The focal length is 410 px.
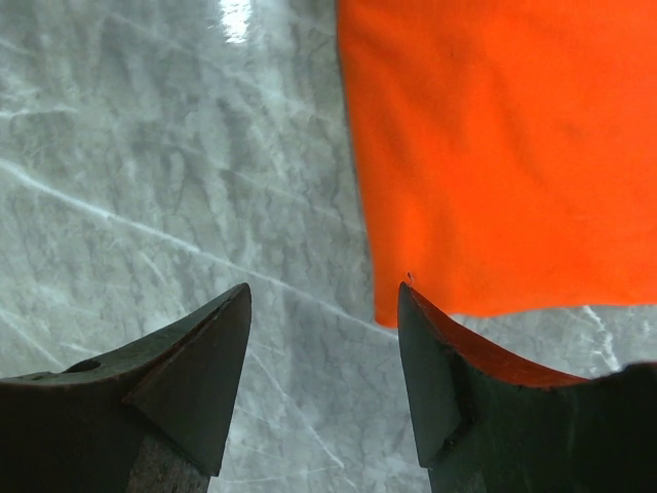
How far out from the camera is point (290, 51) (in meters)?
0.151

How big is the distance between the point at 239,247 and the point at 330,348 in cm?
6.4

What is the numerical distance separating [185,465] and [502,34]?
0.508 ft

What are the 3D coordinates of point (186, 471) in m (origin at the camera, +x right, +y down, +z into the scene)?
(-0.033, 0.050, 0.089)

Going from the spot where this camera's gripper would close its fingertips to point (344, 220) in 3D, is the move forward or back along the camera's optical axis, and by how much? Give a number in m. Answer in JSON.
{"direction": "forward", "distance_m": 0.022}

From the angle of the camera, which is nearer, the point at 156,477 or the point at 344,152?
the point at 156,477

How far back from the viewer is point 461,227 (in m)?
0.162

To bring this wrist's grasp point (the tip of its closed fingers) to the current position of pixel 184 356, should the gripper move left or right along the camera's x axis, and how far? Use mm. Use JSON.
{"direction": "left", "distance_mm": 27}

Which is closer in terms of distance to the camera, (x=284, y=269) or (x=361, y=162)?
(x=361, y=162)

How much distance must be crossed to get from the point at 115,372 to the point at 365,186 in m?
0.115

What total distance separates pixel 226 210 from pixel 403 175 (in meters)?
0.076

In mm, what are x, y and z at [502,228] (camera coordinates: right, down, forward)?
(65, -6, 158)

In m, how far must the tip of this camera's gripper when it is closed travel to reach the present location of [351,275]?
0.032

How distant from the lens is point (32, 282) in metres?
0.192

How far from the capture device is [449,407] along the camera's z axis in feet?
0.253

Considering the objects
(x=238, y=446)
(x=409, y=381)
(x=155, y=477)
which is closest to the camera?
(x=155, y=477)

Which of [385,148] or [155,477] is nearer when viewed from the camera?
[155,477]

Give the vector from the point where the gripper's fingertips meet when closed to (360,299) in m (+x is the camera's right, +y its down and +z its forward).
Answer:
(0.016, 0.006, 0.033)

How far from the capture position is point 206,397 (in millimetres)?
100

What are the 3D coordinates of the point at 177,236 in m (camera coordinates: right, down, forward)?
(-0.071, -0.003, 0.179)

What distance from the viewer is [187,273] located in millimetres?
184

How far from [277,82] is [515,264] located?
0.387ft

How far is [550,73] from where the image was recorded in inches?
5.40

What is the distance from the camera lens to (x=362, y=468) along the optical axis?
21.5cm

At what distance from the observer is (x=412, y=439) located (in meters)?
0.206

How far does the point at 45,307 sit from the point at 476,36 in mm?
223

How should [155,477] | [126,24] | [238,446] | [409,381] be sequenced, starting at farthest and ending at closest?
[238,446]
[126,24]
[409,381]
[155,477]
